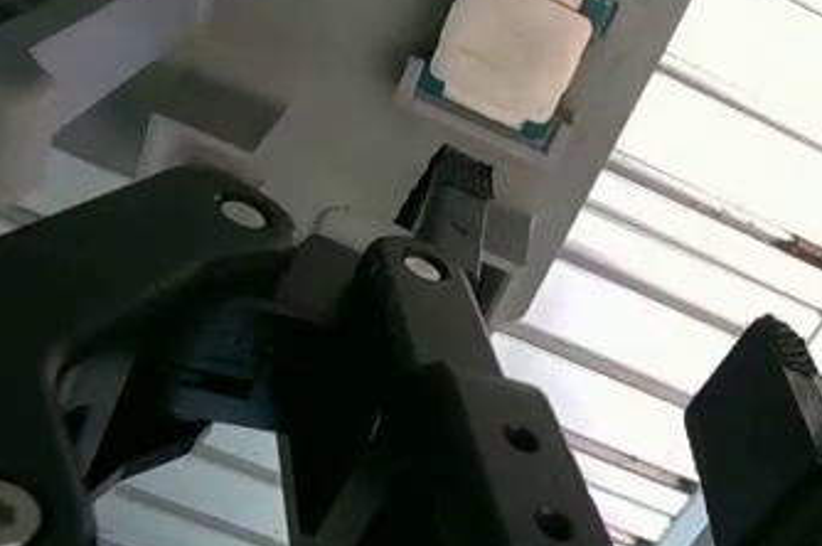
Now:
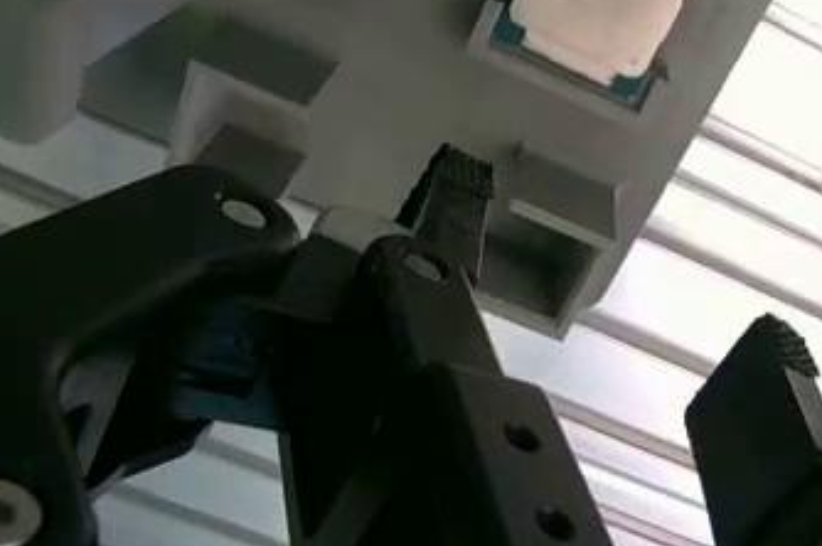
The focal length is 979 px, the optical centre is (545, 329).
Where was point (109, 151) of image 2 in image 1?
[87, 180]
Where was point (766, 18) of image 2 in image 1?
[660, 68]
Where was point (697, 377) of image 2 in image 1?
[616, 383]
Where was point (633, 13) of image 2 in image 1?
[537, 69]
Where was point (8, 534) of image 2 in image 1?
on the gripper
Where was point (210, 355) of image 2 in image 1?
on the gripper
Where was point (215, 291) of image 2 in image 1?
on the gripper
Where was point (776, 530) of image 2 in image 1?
on the gripper
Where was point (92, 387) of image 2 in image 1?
on the gripper
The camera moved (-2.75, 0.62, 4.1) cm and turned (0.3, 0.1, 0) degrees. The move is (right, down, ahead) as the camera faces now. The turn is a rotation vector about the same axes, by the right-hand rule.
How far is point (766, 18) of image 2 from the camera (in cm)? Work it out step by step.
Match in image 1: (660, 68)
Lens distortion: small
With the camera's turn undone = (660, 68) rotated by (-0.3, -0.1, 0) degrees = (658, 74)
Shift in x = 658 − 766 = -108 px
Pixels from centre = 658 − 545 = 113 px
Depth = (focal length × move right − pixels from centre × move ahead) ÷ shift = (979 × (-2.75) − 113 × 4.1) ÷ (-108) = (-2692.25 − 463.3) ÷ (-108) = -3155.55 ÷ (-108) = 29.2 cm
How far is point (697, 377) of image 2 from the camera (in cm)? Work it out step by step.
Match in image 1: (616, 383)
Lens distortion: small
With the camera's turn undone = (616, 383) rotated by (-0.3, -0.1, 0) degrees = (614, 388)
Shift in x = 614 − 697 = -83 px
Pixels from centre = 614 − 545 = 69 px
Depth = (focal length × move right − pixels from centre × move ahead) ÷ shift = (979 × (-2.75) − 69 × 4.1) ÷ (-83) = (-2692.25 − 282.9) ÷ (-83) = -2975.15 ÷ (-83) = 35.8 cm
